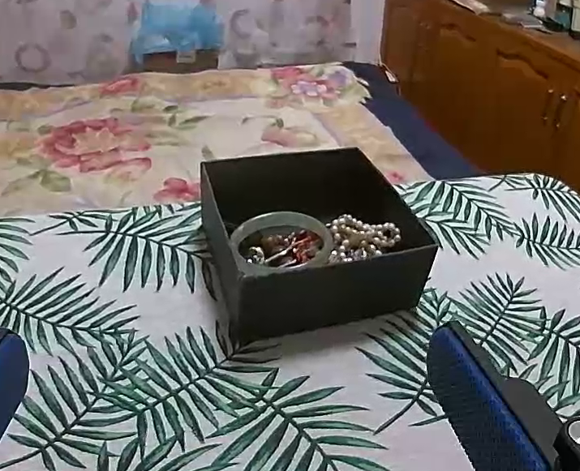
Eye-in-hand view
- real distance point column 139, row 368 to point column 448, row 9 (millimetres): 1912
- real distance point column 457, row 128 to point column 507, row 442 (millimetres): 1950
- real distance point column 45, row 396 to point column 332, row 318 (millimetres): 181
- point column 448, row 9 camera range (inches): 69.4
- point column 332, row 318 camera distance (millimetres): 314
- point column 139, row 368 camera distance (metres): 0.279
